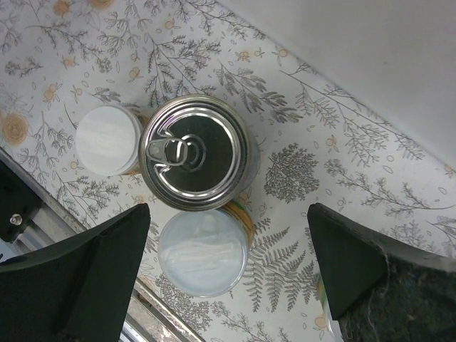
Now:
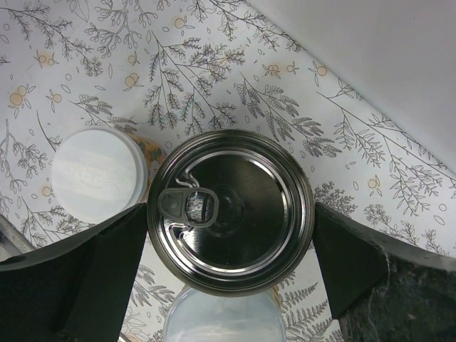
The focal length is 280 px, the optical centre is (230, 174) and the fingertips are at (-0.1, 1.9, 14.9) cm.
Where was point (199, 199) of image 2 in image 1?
[173, 145]
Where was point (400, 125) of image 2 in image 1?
[349, 92]
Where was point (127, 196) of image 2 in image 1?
[129, 153]
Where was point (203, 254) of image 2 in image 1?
[179, 185]
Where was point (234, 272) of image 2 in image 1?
[201, 196]
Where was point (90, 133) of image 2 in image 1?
[101, 109]
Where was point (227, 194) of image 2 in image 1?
[193, 141]
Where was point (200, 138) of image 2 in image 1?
[174, 102]
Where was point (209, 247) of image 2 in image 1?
[182, 180]
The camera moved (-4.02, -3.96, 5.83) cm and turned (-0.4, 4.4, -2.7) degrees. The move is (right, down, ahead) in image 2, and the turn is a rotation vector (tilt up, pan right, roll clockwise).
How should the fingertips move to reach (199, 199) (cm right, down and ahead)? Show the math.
In image 1: (173, 145)
Lens distortion: small
Without the rotation = (173, 145) rotated by (0.4, -4.4, 2.7) degrees = (152, 139)
Shift in y = 139 - 199 = -60 px
Pixels from centre = 139 - 174 = -35 px
Depth = (focal length · move down - pixels from centre · move ahead) / shift = (280 · (-3.96) - (-35) · 5.83) / (-60) = (-1108.8 - (-204.05)) / (-60) = -904.75 / (-60) = 15.1 cm
Right of the camera = (x - centre x) · depth / focal length = (199 - 230) · 15.1 / 280 = -1.7 cm
Down from the camera = (y - centre y) · depth / focal length = (199 - 174) · 15.1 / 280 = 1.3 cm
From the fingertips = (right, down, depth) - fingertips = (-1.7, 1.3, 15.1) - (-0.1, 1.9, 14.9) = (-1.6, -0.6, 0.2) cm
Between the fingers? yes
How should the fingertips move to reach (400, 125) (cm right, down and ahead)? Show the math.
In image 1: (349, 92)
Lens distortion: small
Without the rotation = (349, 92) rotated by (0.4, -4.4, 2.7) degrees = (328, 97)
Shift in x = 328 - 400 = -72 px
Pixels from centre = 328 - 230 = 98 px
Depth = (focal length · move right - pixels from centre · move ahead) / shift = (280 · (-4.02) - 98 · 5.83) / (-72) = (-1125.6 - 571.34) / (-72) = -1696.94 / (-72) = 23.6 cm
Right of the camera ≈ 14.5 cm
Down from the camera ≈ -4.2 cm
From the fingertips = (right, down, depth) - fingertips = (14.5, -4.2, 23.6) - (-0.1, 1.9, 14.9) = (14.6, -6.1, 8.7) cm
Between the fingers? no
